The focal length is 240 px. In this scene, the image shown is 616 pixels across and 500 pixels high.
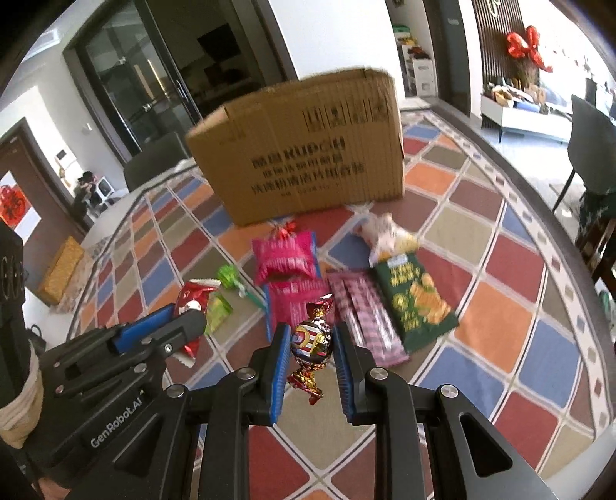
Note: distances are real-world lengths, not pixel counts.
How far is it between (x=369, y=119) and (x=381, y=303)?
17.3cm

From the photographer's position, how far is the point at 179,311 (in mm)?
139

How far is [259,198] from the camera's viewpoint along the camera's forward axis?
0.281 m

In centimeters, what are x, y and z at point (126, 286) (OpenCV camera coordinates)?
(-34.5, 4.0, 34.3)

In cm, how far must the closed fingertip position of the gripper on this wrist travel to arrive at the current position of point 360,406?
6.8

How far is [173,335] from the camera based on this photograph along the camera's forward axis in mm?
109

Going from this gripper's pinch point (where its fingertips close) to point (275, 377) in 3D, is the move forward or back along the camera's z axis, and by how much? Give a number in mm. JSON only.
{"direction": "back", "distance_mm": 54}

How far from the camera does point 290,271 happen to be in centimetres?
23.6

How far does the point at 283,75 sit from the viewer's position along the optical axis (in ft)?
3.474

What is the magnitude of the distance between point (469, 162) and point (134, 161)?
3.856 ft

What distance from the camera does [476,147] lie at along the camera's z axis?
1.007ft

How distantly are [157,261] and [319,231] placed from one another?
289 mm

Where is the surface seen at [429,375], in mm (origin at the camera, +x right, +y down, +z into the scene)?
(92, 86, 154)

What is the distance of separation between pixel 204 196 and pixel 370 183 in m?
0.341

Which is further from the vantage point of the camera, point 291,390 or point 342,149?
point 342,149

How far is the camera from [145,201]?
58.2 cm

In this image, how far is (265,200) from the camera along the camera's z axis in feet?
0.932

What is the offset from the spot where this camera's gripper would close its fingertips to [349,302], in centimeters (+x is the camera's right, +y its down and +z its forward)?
(3.0, -0.6, 6.3)

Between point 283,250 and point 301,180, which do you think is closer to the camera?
point 283,250

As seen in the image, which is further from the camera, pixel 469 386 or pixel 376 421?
pixel 469 386

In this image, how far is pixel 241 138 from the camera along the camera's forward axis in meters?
0.214

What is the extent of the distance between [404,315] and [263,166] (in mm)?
207

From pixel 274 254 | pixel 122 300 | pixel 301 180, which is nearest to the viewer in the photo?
pixel 274 254

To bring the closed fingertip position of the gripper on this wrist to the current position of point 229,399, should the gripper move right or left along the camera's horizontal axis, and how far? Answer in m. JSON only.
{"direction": "left", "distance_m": 0.026}

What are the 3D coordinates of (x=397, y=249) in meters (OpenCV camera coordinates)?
(0.079, -0.014, 0.210)

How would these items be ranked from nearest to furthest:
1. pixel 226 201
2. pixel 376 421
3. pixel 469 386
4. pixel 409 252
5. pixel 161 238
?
1. pixel 376 421
2. pixel 469 386
3. pixel 409 252
4. pixel 226 201
5. pixel 161 238

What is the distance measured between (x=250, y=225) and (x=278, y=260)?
119 millimetres
